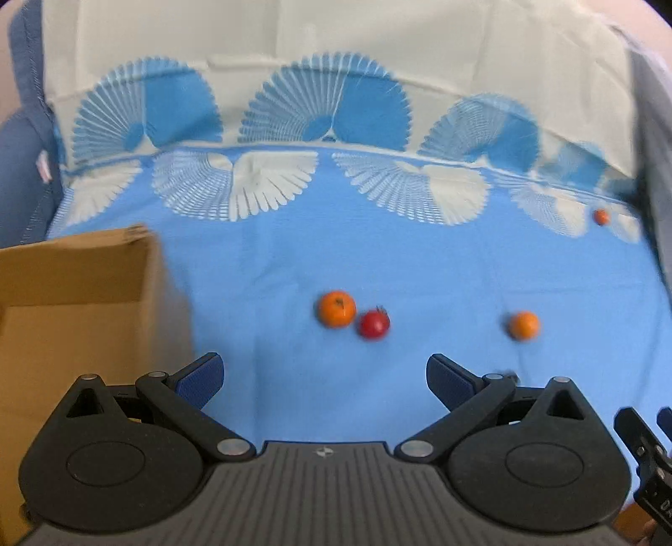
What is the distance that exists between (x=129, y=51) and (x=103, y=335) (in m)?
0.384

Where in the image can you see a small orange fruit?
[602,216]

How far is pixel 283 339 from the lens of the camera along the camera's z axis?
31.0 centimetres

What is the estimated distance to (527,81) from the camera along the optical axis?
0.380 metres

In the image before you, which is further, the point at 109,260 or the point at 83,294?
the point at 83,294

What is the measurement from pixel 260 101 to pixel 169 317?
330 millimetres

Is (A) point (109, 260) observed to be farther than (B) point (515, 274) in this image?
No

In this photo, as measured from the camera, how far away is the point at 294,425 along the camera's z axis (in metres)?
0.265

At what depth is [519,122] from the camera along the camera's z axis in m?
0.438

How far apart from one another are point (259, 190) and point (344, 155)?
5.89 inches

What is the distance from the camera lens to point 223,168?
1.394ft

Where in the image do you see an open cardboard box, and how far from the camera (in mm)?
[84, 303], 261 mm

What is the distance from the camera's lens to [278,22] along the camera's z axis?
30.7cm

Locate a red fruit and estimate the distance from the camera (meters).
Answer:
[373,323], 0.308 meters

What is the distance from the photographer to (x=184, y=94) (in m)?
0.356

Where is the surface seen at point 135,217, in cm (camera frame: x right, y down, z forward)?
(-27.0, -9.0, 37.3)

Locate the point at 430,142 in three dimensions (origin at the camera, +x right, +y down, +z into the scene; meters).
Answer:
(0.174, -0.236, 0.472)

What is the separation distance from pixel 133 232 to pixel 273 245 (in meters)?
0.181

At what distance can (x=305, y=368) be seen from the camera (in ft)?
0.972

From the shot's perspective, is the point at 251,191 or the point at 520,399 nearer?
the point at 520,399
